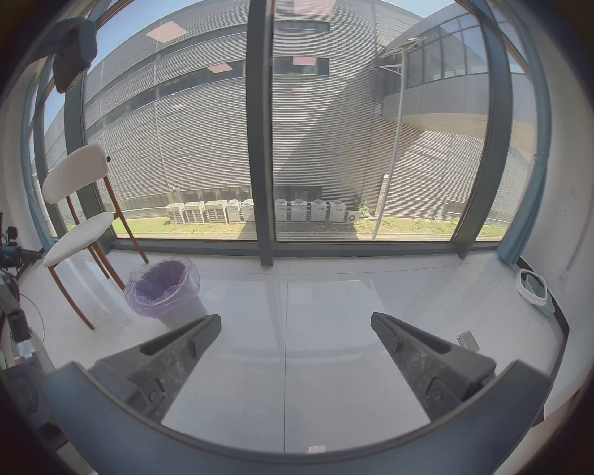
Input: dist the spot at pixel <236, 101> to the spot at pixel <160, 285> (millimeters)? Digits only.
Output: 820
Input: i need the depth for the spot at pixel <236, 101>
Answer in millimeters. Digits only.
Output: 548
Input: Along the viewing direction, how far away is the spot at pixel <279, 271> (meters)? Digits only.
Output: 0.800
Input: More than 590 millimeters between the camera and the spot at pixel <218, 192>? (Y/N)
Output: Y.
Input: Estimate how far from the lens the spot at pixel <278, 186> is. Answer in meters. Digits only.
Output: 0.775
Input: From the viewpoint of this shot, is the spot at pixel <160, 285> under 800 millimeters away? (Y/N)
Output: Y.
